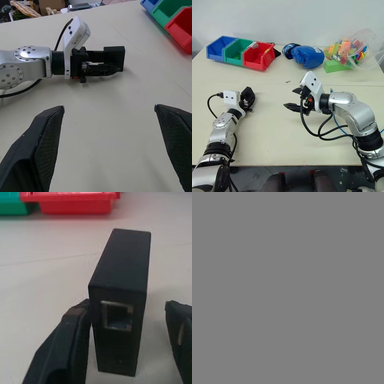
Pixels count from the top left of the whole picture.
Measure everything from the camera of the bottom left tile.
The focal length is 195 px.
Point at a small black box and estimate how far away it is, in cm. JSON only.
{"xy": [121, 297], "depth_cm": 7.5}
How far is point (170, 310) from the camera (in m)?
0.10
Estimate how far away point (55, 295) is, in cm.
14.3
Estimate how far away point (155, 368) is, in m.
0.09
